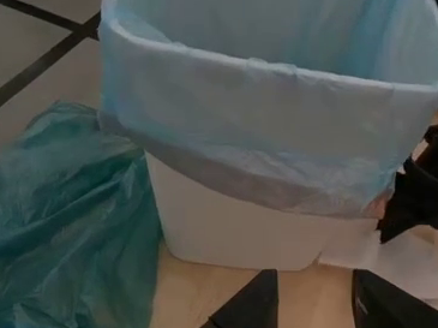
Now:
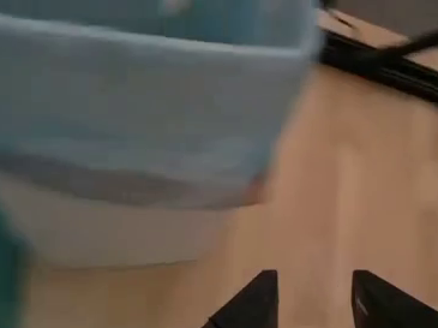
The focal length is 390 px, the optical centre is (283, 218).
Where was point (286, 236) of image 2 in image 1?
[384, 261]
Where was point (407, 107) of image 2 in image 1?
out of view
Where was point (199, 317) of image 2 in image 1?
[299, 324]
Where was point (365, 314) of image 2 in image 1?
on the gripper
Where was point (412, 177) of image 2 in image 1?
out of view
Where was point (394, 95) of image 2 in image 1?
out of view
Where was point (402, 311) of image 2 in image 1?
on the gripper
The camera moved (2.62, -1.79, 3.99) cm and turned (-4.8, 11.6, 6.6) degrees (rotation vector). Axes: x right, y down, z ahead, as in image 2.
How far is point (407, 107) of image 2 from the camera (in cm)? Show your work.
Match in image 1: out of view, so can't triangulate
Estimated depth ≈ 67.7 cm
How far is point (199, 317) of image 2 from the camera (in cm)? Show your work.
Match in image 1: (299, 324)
Lens distortion: small
Without the rotation = (299, 324) rotated by (4.8, -11.6, -6.6) degrees = (230, 292)
Shift in x = 230 − 199 = 31 px
Pixels from centre = 230 − 283 = -53 px
Depth = (focal length × move right − pixels from centre × move ahead) / shift = (390 × 2.62 − (-53) × 3.99) / 31 = (1021.8 − (-211.47)) / 31 = 1233.27 / 31 = 39.8 cm
